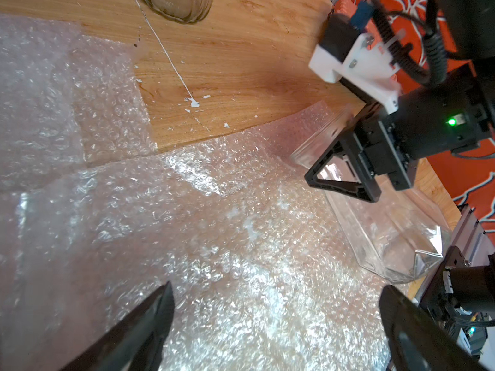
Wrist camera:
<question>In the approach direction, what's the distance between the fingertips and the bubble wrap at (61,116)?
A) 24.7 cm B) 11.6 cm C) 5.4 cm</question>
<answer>B)</answer>
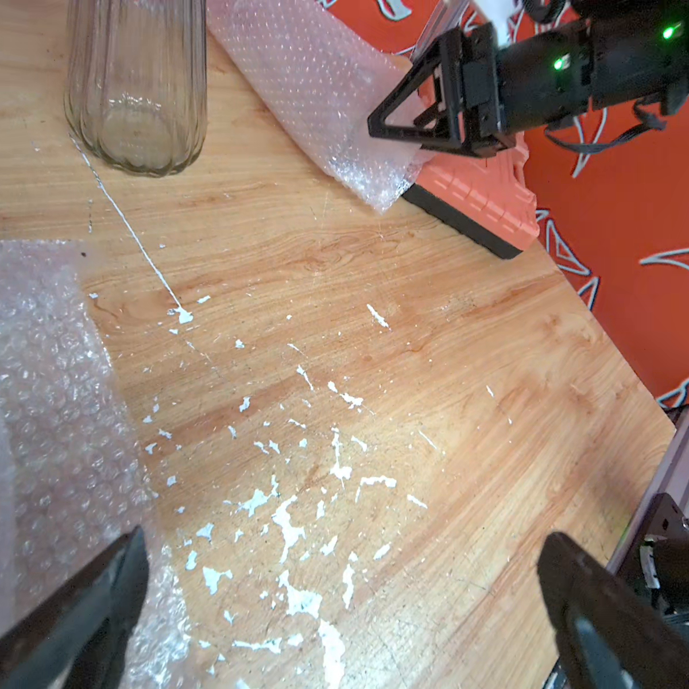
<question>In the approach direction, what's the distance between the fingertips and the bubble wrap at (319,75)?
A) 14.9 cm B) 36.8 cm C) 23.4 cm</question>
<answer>B)</answer>
